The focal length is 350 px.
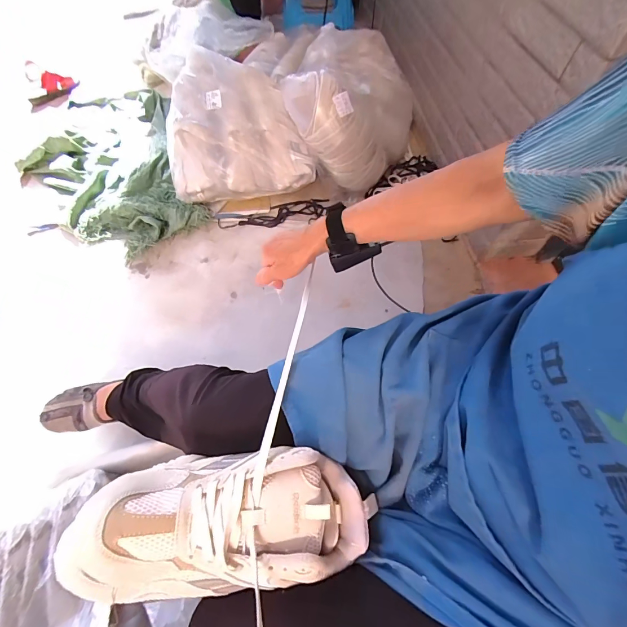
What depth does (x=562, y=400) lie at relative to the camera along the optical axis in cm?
24.4

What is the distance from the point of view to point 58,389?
31.94 inches

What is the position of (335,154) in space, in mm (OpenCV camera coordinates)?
(59, -435, 933)

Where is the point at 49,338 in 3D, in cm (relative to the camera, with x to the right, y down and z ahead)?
(-67.1, 6.2, 88.9)

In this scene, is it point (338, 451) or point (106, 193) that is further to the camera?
point (106, 193)

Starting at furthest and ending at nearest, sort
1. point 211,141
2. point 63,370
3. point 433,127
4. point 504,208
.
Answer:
point 433,127, point 211,141, point 63,370, point 504,208

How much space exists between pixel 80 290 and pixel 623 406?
43.20 inches

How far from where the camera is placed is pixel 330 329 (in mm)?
875

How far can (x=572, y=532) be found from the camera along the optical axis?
9.64 inches

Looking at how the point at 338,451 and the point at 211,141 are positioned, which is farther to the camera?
the point at 211,141

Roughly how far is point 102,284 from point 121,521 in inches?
32.55

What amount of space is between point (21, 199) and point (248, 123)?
831 mm

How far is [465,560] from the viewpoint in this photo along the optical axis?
0.972 ft

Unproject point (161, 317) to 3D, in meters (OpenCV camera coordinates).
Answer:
(-0.377, 0.009, 0.864)

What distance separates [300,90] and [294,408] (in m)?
0.930

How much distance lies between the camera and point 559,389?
243 mm

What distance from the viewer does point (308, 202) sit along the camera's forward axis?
1059 millimetres

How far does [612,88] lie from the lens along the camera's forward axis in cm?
21.8

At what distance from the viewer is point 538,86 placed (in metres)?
0.619

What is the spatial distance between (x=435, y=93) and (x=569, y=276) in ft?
3.578

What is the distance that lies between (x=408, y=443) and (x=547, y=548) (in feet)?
0.403

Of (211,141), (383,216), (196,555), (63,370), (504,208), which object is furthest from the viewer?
(211,141)

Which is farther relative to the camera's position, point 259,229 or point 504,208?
point 259,229
